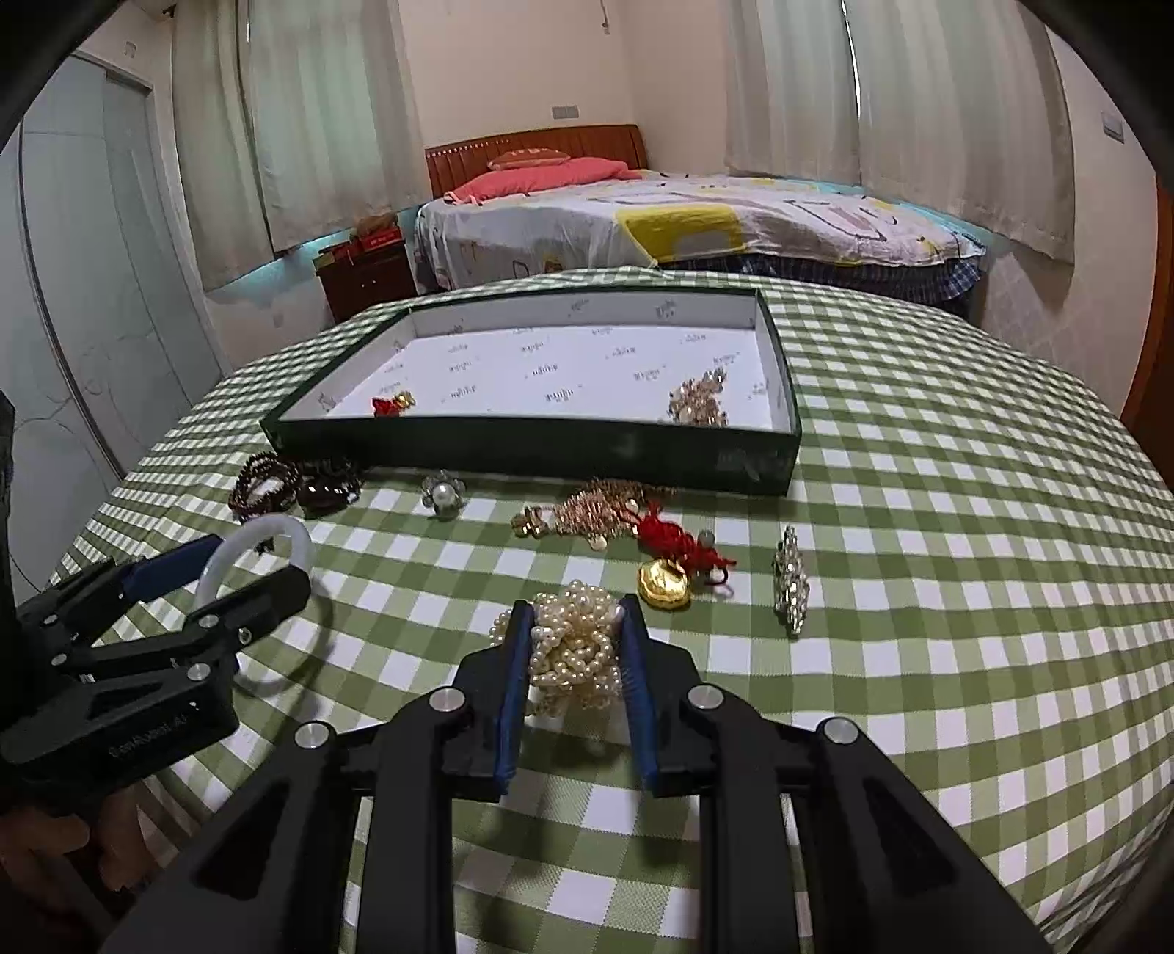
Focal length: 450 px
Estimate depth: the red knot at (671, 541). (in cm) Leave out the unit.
16.6
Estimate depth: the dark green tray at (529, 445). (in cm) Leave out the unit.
20.5
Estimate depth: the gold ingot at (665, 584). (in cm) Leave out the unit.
15.6
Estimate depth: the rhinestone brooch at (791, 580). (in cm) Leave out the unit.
14.6
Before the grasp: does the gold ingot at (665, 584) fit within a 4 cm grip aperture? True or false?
True.
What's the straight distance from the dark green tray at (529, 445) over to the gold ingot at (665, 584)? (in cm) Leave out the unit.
9.1
